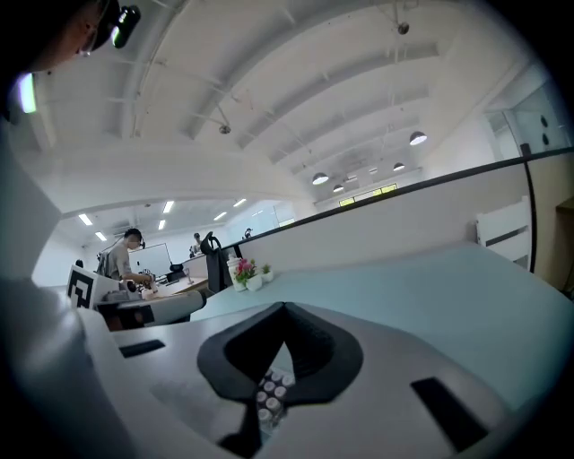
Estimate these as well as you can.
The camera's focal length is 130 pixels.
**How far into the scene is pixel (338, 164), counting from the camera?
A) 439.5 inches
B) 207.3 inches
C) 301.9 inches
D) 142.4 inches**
B) 207.3 inches

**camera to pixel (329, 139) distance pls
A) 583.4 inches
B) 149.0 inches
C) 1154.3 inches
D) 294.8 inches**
B) 149.0 inches

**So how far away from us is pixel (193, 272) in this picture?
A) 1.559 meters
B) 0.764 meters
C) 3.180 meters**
A) 1.559 meters

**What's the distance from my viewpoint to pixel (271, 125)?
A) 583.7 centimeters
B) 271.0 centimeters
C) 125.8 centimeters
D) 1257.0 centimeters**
B) 271.0 centimeters

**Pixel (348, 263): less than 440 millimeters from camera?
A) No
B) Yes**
A) No

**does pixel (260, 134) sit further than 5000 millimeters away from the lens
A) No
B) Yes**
A) No

